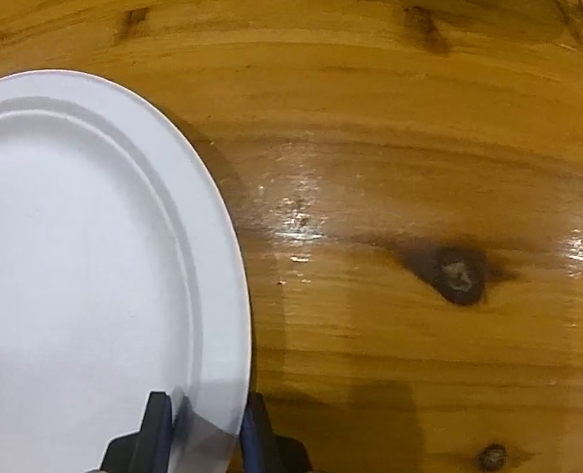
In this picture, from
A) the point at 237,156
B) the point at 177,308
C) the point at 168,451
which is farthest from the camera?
the point at 237,156

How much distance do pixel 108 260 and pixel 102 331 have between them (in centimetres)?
2.6

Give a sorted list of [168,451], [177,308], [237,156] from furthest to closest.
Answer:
[237,156] > [177,308] > [168,451]

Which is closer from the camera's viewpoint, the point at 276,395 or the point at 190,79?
the point at 276,395

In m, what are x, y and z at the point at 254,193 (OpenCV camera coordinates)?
(-0.013, -0.016, 0.148)

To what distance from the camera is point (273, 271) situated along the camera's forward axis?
141 millimetres

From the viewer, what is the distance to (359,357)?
13.4 cm

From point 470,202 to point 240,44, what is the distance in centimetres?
11.5

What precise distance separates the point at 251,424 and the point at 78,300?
3.23 inches

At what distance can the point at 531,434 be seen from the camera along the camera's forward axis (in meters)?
0.126

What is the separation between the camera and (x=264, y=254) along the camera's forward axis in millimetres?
142

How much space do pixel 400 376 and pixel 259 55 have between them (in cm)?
13.9

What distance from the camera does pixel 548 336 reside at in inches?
5.29

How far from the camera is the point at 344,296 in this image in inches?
5.46

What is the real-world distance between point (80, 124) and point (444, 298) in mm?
149

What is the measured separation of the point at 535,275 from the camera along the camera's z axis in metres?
0.140

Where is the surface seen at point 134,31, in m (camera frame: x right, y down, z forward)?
(-0.070, -0.105, 0.170)

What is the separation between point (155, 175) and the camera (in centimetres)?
12.7

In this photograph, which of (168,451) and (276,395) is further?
(276,395)

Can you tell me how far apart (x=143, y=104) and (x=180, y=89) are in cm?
3.2

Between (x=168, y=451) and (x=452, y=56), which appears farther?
(x=452, y=56)

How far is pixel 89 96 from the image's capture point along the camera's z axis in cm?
13.3

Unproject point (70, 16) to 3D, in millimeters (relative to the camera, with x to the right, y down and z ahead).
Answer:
(-112, -130, 177)
